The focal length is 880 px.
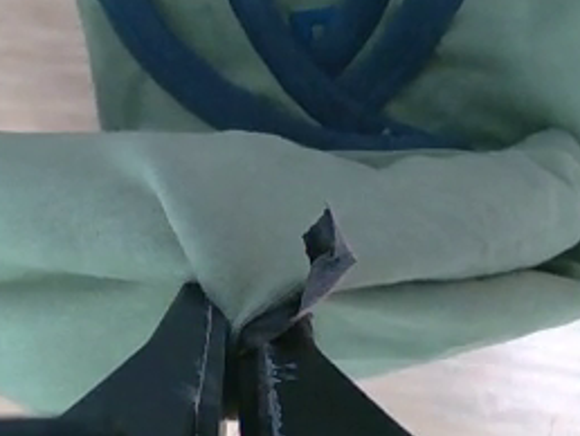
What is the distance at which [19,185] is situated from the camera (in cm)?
18.9

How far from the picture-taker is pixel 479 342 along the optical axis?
256 mm

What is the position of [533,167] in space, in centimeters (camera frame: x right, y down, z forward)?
(7.0, -1.5, 25.8)

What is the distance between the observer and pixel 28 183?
0.617 feet

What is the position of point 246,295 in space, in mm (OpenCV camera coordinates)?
(-6, 11, 125)

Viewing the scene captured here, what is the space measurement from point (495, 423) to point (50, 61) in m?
0.219

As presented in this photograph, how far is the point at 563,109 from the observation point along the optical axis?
270mm

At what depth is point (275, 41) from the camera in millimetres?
295

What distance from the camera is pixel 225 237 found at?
142 mm

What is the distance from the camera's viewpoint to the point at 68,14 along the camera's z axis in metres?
0.338

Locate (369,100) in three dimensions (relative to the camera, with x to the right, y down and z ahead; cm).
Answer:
(2.6, -3.9, 29.0)

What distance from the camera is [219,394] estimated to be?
0.294 feet

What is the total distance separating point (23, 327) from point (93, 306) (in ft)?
0.077

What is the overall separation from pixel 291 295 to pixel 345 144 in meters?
0.173

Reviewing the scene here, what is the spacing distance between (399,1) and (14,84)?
168 millimetres

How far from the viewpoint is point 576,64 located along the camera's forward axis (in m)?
0.266
